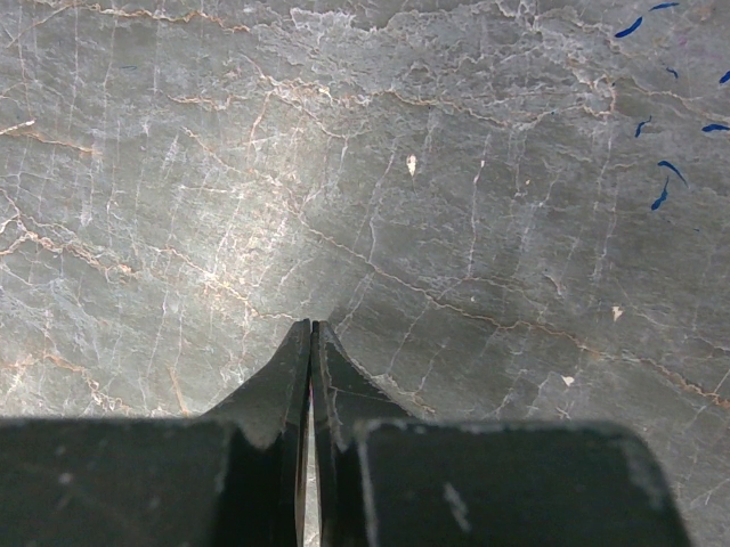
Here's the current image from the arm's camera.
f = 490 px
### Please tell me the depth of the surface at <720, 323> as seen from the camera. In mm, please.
144 millimeters

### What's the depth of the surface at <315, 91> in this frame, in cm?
15.3 centimeters

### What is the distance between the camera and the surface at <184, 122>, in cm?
16.1 centimeters

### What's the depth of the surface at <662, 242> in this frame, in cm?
14.3 centimeters

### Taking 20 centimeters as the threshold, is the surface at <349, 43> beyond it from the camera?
no

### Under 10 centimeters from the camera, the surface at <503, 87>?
no

